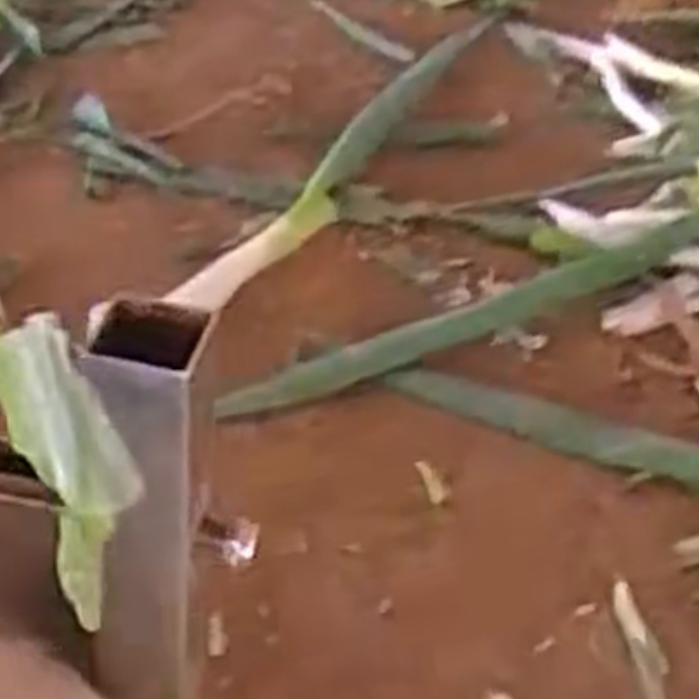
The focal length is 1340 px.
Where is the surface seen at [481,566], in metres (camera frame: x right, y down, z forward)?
(0.088, 0.145, 0.885)

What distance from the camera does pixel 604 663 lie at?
821mm

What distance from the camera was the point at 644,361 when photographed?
42.77 inches

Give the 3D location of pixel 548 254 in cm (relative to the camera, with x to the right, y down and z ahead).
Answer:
(17.1, -8.1, 115.6)

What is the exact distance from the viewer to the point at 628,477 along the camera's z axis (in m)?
0.96

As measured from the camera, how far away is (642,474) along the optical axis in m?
0.96

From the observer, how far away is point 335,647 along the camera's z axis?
831mm

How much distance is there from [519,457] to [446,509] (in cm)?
8.6

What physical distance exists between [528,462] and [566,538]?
8.7cm

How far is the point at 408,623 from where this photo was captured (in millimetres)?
849

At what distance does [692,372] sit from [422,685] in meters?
0.40

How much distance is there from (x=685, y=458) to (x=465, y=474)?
16.0 centimetres

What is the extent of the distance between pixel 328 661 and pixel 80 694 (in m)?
0.48

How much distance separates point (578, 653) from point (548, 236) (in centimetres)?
43.1

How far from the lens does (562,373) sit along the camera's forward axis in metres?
1.07

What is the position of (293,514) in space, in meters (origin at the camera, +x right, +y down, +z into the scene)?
(-0.038, 0.115, 0.919)

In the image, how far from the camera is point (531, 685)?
80.7 centimetres

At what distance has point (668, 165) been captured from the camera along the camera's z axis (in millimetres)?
1248
